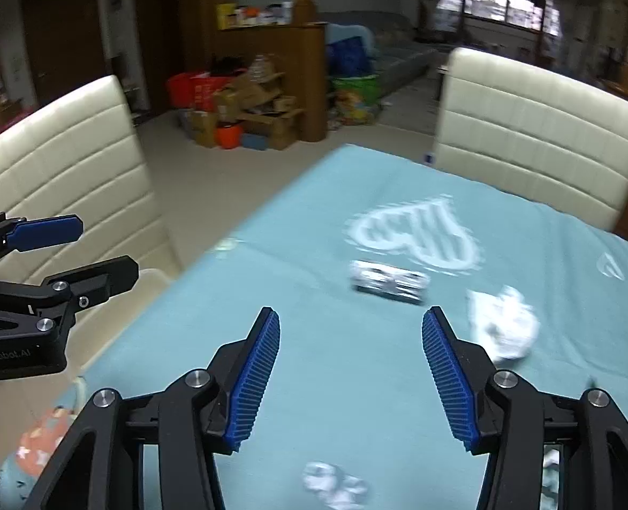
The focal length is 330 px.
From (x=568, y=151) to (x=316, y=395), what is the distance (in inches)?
22.08

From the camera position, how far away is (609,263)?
327 millimetres

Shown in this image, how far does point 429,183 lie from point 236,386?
47.1cm

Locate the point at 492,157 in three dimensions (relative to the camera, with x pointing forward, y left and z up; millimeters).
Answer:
(525, -326, 179)

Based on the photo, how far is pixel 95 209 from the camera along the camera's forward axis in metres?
0.533

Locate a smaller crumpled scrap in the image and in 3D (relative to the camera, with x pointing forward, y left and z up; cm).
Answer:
[334, 483], at (20.5, -1.1, -17.2)

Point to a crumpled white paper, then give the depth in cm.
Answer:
[506,328], 25.8 cm

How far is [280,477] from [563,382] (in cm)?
26.7

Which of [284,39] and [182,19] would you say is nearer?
[284,39]

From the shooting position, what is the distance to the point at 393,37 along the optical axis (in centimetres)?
389.2

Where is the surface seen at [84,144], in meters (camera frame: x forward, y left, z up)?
(0.470, 0.425, 0.191)

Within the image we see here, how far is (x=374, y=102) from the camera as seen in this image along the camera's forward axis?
2.453 meters

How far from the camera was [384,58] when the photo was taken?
303.7 cm

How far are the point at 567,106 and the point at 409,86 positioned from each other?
347.3 centimetres

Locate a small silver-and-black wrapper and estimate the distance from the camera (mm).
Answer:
(388, 282), 318 mm

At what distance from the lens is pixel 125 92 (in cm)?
293.5

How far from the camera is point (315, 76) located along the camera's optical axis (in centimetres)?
201.0

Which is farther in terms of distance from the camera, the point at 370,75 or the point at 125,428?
the point at 370,75

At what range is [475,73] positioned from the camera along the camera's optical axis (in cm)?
46.2
